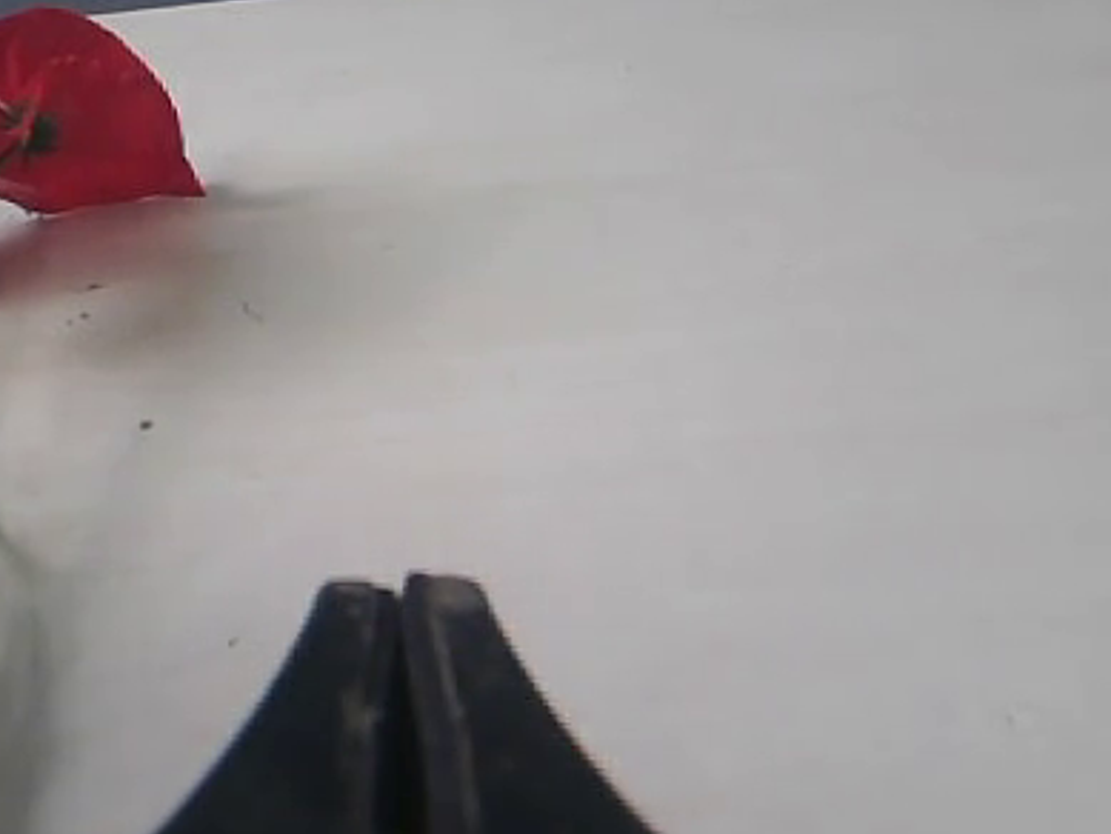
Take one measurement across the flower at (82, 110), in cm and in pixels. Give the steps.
True size ≈ 7.6 cm
Opposite edges: (67, 9), (96, 204)
Size in the image = √((96 − 67)² + (204 − 9)²) = 197 px
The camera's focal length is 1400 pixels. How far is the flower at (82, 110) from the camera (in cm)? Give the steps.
Distance = focal length × true size / size in the image = 1400 × 7.6 / 197 = 54.0 cm
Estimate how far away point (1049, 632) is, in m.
0.349
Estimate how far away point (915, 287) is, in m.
0.470
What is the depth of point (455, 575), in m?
0.382
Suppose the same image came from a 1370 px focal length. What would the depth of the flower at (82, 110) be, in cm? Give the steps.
Distance = focal length × true size / size in the image = 1370 × 7.6 / 197 = 52.9 cm
